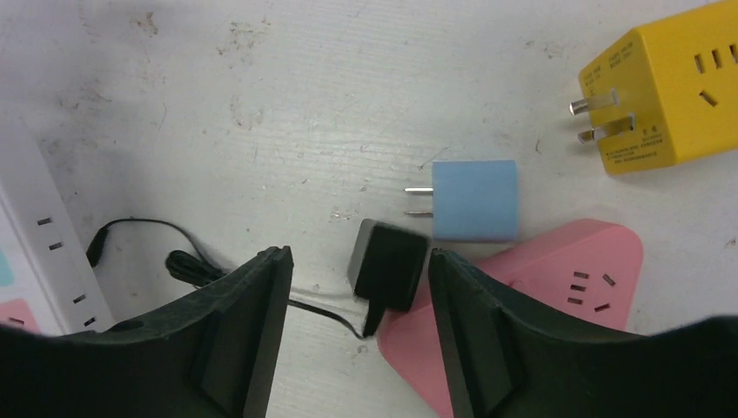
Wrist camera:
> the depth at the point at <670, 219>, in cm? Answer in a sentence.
The camera is separated from the point at <670, 219> by 20.3 centimetres.
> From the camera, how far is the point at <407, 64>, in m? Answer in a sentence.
The point at <407, 64> has a depth from the camera of 0.222 metres.
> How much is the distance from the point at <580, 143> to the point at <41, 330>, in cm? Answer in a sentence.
The direct distance between the point at <580, 143> and the point at <41, 330> works out to 29.4 centimetres.
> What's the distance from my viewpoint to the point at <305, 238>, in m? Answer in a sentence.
The range from the camera to the point at <305, 238> is 0.232 metres.
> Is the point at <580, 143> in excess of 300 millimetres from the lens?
No
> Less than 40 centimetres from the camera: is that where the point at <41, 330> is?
Yes
